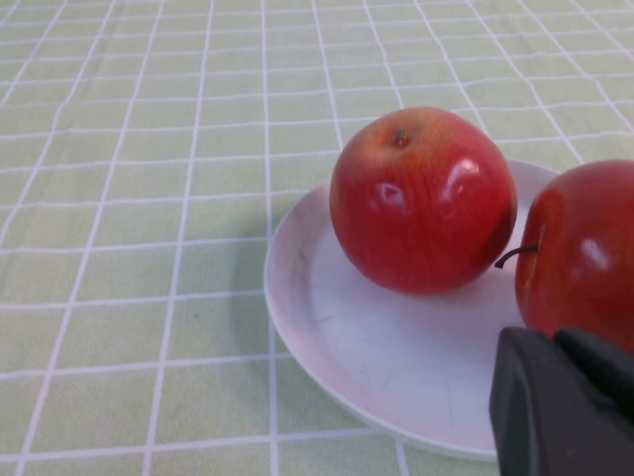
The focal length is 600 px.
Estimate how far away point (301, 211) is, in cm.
31.1
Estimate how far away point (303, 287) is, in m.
0.287
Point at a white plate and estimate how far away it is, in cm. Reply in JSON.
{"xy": [406, 361], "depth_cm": 25.5}
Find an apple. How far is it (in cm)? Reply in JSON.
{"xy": [423, 195], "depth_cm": 22.7}
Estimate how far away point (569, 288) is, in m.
0.204
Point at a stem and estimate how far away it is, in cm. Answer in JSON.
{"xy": [500, 262], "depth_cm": 26.0}
